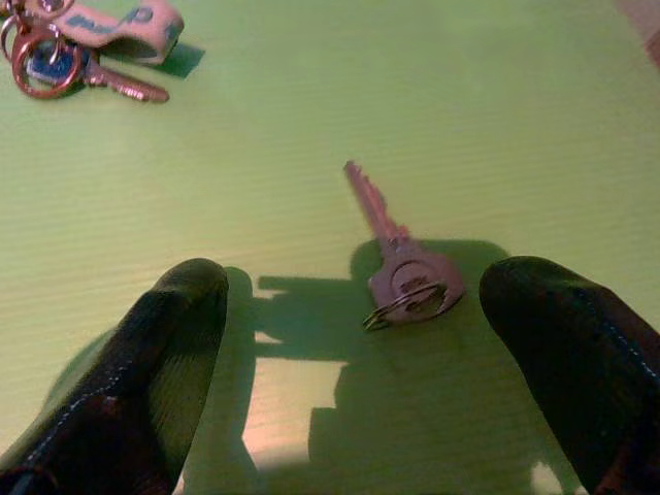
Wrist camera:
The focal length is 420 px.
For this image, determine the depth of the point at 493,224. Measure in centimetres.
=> 12.3 centimetres
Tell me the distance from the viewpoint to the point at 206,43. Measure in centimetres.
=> 14.1 centimetres
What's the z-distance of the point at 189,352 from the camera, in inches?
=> 2.9 inches
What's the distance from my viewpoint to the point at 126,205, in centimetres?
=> 12.0 centimetres
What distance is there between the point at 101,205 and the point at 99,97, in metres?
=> 0.039 metres
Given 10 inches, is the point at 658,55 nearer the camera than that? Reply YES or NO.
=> YES
